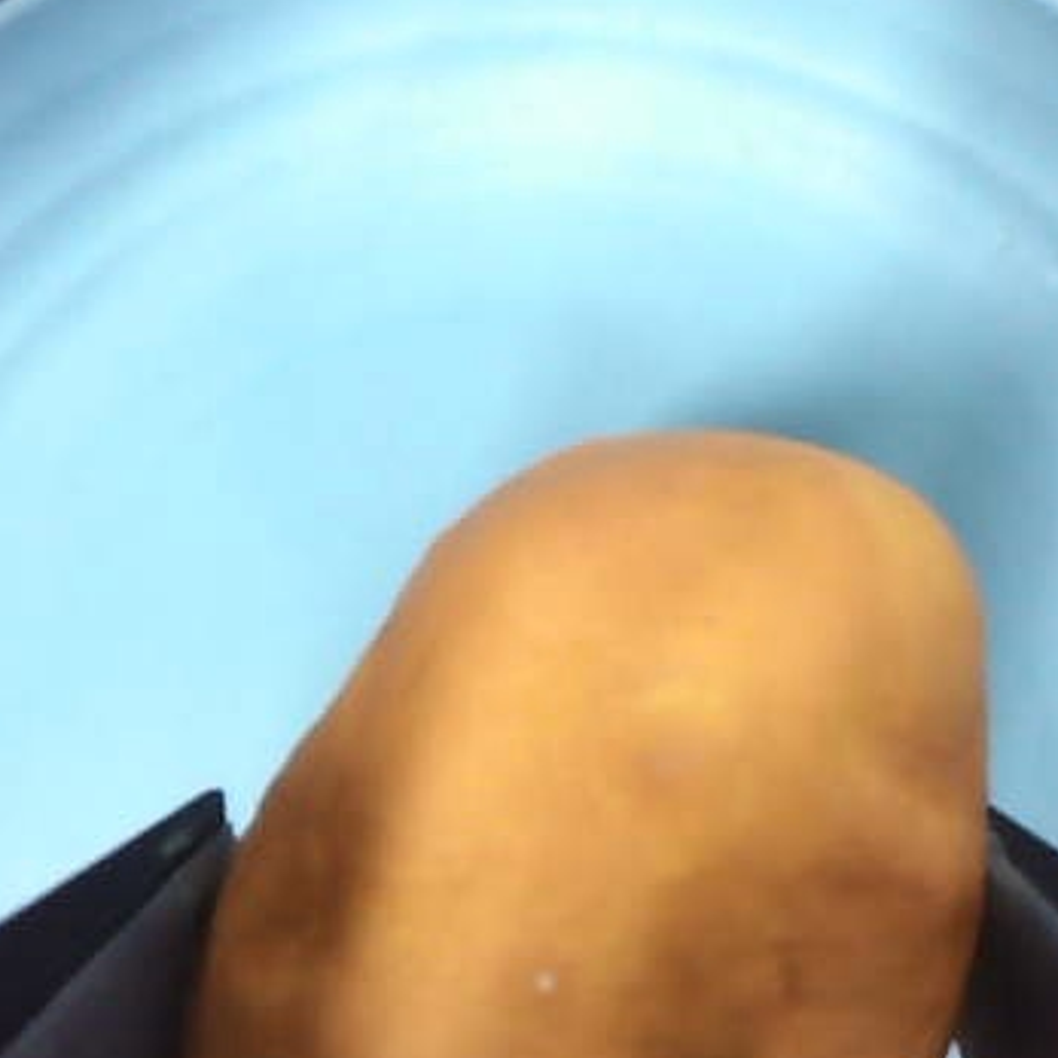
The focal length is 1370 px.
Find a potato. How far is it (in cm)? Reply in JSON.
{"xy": [620, 721], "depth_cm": 9.5}
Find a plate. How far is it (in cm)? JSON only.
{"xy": [501, 202], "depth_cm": 16.0}
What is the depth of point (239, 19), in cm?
15.2
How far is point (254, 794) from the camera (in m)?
0.155
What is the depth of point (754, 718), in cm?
9.7
